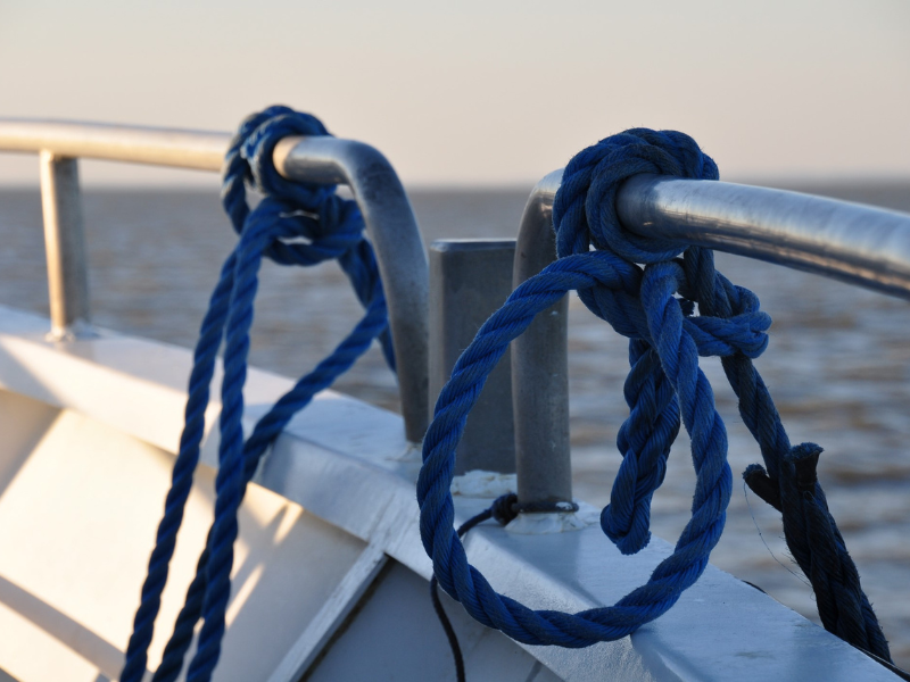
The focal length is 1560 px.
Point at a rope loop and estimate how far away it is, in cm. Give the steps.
Position in the image: (650, 397)
Edges: (600, 142), (672, 601)
Apparent size = √((672 - 600)² + (601 - 142)²) = 465 px
Actual size ≈ 31.1 cm
Depth = focal length × actual size / apparent size = 1560 × 31.1 / 465 = 104.3 cm
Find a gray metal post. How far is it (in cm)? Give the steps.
Position in the image: (542, 367)
Edges: (539, 183), (544, 501)
Apparent size = √((544 - 539)² + (501 - 183)²) = 318 px
Actual size ≈ 25.2 cm
Depth = focal length × actual size / apparent size = 1560 × 25.2 / 318 = 123.6 cm
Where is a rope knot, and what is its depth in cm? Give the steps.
Position in the image: (604, 183)
Edges: (556, 246), (688, 136)
Apparent size = √((688 - 556)² + (246 - 136)²) = 172 px
Actual size ≈ 11.3 cm
Depth = focal length × actual size / apparent size = 1560 × 11.3 / 172 = 102.5 cm
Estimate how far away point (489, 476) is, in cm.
139.0
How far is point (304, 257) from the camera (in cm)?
159.1
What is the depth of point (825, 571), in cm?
113.2
